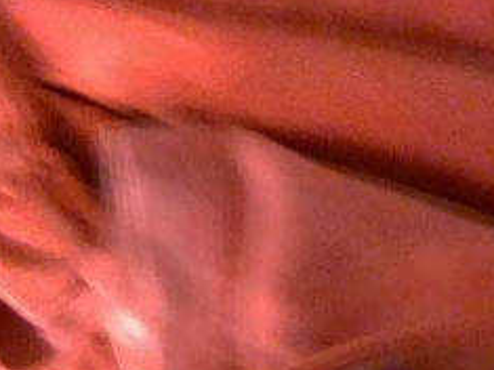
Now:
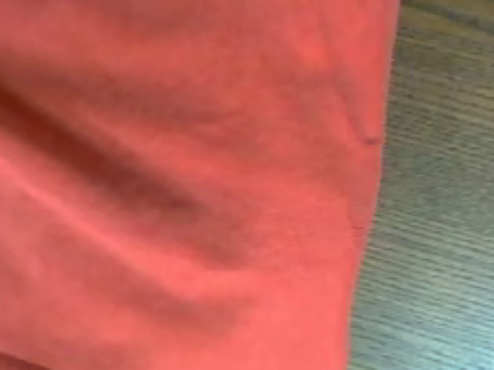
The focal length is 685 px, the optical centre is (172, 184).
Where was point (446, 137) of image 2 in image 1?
out of view
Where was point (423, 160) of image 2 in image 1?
out of view
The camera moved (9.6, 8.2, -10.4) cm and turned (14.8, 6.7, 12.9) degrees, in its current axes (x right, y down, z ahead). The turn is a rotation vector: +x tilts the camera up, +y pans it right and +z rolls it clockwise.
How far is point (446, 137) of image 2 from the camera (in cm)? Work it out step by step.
In image 1: out of view, so can't triangulate
Estimated depth ~ 22.1 cm
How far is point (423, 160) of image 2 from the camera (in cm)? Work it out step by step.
In image 1: out of view, so can't triangulate
Estimated depth ~ 22.4 cm
